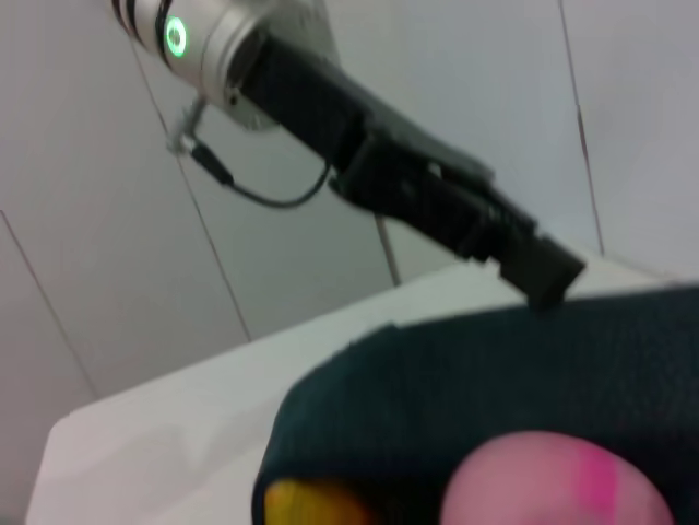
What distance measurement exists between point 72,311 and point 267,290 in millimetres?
415

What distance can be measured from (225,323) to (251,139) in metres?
0.427

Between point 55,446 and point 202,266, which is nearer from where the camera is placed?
point 55,446

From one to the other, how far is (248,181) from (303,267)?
23.5 centimetres

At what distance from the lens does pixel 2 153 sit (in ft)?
4.236

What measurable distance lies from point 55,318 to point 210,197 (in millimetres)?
426

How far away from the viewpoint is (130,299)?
57.20 inches

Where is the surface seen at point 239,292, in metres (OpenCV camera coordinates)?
(-0.266, 0.064, 1.497)

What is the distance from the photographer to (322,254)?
150.4 cm

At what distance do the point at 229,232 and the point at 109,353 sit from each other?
0.390 metres

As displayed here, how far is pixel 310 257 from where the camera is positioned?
150.0 centimetres

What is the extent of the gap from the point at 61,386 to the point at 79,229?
14.98 inches

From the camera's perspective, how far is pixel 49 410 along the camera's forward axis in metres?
1.520

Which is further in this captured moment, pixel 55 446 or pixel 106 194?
pixel 106 194

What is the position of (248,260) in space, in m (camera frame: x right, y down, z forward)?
(-0.242, -0.007, 1.474)

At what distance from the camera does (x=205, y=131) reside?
1.352 metres

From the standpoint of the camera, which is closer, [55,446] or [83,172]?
[55,446]

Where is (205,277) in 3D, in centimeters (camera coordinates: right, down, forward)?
(-33.5, 2.9, 146.8)

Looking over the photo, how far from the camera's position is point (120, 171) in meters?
1.347

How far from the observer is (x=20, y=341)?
144.0 cm

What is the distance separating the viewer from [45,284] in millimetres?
1404
